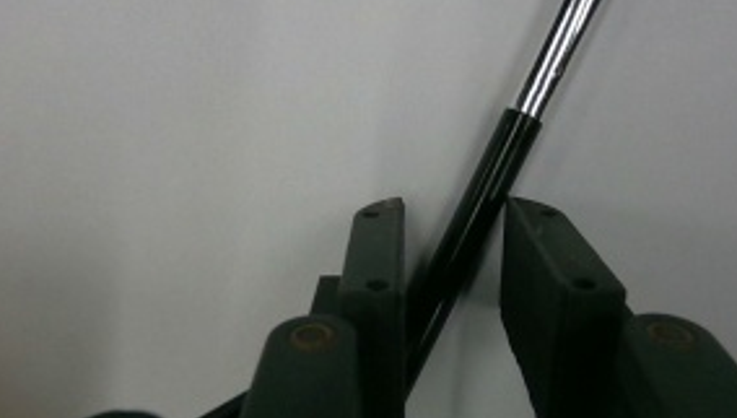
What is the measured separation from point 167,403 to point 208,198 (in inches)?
1.74

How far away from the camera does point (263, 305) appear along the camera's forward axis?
118 millimetres

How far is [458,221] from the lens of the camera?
4.42 inches

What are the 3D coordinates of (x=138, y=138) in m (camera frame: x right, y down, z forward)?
(-0.047, -0.015, 0.120)

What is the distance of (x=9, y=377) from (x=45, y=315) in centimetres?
1.6

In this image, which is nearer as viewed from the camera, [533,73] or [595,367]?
[595,367]

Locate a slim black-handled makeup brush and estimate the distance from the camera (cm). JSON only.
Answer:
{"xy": [533, 110], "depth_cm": 11.0}

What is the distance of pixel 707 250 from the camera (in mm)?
108

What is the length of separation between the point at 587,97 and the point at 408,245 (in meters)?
0.05

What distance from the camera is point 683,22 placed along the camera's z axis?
107 mm

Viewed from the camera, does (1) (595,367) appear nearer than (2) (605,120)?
Yes

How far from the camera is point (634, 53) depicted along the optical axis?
10.8 centimetres

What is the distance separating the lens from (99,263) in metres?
0.12

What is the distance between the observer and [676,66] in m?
0.11

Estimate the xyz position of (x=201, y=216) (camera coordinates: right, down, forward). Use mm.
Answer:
(-34, 2, 119)

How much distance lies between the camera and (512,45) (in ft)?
0.36

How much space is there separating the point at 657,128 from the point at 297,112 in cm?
7.3
